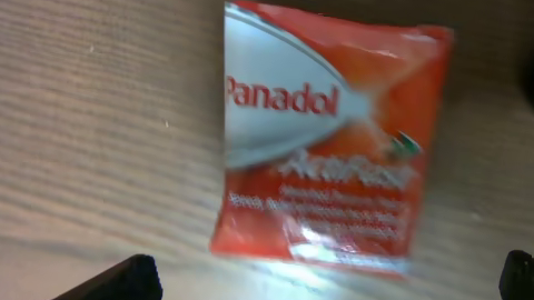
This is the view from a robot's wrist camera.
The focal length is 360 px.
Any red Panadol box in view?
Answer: yes
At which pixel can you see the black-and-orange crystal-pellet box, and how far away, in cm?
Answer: I can't tell, because I don't see any black-and-orange crystal-pellet box.
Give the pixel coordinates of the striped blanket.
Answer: I can't answer that: there isn't a striped blanket in the photo.
